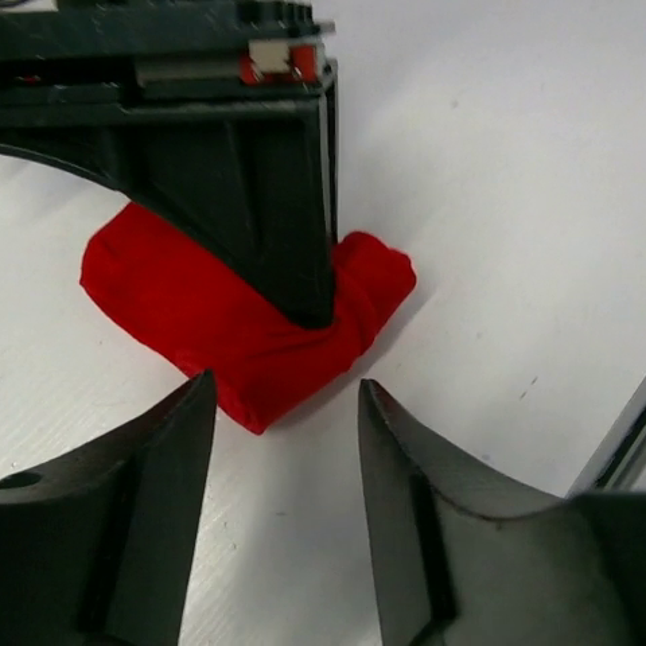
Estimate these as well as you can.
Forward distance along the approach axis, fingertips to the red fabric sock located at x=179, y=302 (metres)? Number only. 0.052
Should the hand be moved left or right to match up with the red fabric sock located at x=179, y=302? left
